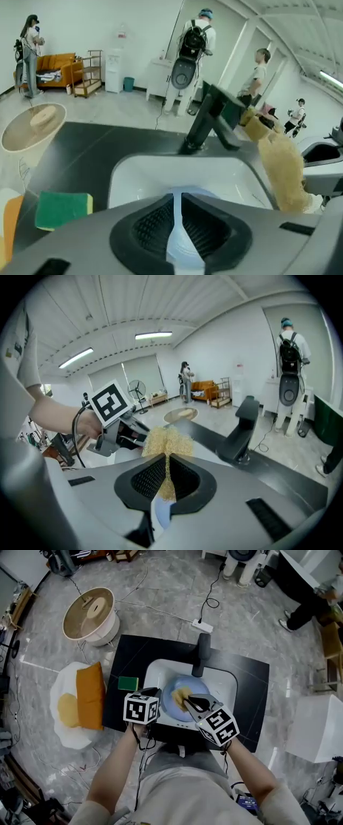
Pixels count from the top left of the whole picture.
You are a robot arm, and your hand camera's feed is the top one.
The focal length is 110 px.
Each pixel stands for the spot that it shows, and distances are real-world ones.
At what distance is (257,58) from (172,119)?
1645 mm

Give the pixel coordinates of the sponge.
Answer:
[62, 211]

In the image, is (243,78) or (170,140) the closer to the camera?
(170,140)

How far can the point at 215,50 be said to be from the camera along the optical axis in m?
2.132

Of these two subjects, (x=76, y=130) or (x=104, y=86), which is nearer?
(x=76, y=130)

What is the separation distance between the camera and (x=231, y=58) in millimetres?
2259

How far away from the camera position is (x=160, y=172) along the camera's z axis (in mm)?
306

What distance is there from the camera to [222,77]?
2563 millimetres

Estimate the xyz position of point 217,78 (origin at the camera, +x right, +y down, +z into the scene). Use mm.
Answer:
(1197, -1568, 2603)

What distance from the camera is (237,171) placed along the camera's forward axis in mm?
368

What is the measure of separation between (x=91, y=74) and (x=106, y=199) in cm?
276.3

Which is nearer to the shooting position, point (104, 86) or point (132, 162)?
point (132, 162)

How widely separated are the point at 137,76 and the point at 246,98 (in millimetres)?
2144

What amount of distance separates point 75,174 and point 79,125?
0.156 m

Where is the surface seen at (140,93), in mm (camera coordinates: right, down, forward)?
(-670, -963, 2313)

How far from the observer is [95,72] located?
1902 millimetres

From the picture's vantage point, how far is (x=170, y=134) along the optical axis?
1.125ft

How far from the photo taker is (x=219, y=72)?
2.510m
